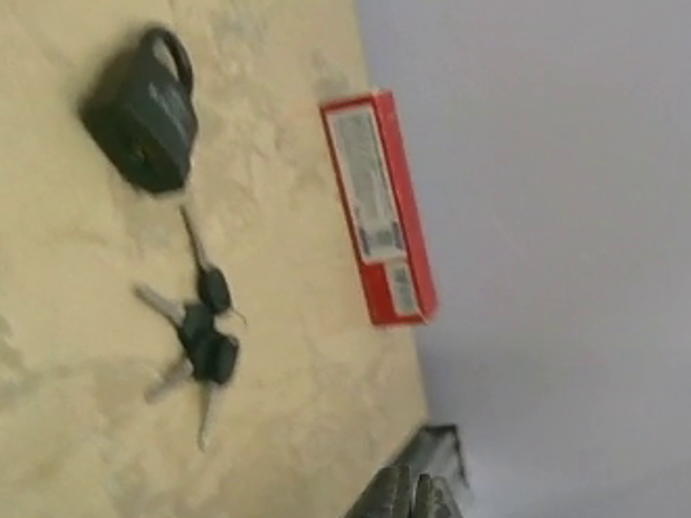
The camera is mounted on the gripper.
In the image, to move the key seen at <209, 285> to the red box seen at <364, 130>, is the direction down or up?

Up.

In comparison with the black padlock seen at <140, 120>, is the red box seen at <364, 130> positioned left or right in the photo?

Right.

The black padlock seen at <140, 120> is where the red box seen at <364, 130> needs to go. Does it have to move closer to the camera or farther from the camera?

Closer.

